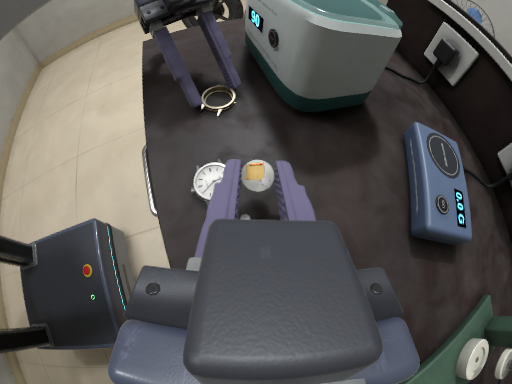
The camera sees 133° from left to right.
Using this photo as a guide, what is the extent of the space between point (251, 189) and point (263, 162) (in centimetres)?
2.4

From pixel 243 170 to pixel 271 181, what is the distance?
0.023m

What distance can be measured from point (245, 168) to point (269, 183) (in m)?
0.022

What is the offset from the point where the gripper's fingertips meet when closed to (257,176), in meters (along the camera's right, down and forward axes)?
(0.000, 0.005, 0.001)

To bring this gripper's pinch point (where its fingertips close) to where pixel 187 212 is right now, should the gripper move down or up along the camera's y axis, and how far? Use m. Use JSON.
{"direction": "down", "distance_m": 0.035}

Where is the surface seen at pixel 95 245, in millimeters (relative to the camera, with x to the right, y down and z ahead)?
(-579, 193, 634)

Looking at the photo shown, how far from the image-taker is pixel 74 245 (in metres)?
0.623

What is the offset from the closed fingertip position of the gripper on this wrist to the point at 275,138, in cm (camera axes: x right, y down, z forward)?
(1.9, -3.8, 5.4)

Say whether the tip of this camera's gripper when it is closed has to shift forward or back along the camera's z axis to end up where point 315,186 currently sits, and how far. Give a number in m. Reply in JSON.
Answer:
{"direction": "forward", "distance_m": 0.037}

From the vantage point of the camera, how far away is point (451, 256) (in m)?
0.181

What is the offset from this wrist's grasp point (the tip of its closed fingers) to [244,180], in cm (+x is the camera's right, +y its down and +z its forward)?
(-1.0, 0.8, 0.1)

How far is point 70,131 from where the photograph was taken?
1115 millimetres

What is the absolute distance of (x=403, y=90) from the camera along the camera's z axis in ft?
0.904

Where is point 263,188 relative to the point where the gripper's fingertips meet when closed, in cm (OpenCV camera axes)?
(0.4, 1.4, 0.0)

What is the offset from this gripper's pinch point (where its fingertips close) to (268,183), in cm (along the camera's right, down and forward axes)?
(0.8, 1.0, 0.0)

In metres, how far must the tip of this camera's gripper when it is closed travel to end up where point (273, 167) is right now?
0.045

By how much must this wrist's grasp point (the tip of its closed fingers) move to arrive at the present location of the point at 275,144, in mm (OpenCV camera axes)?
(18, -31, 52)

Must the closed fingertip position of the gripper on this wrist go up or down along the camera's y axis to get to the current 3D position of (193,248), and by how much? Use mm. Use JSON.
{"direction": "down", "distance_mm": 65}

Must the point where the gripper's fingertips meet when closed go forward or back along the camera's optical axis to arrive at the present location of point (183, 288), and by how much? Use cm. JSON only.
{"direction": "back", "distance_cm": 11.1}

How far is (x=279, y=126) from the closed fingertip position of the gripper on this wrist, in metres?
0.084
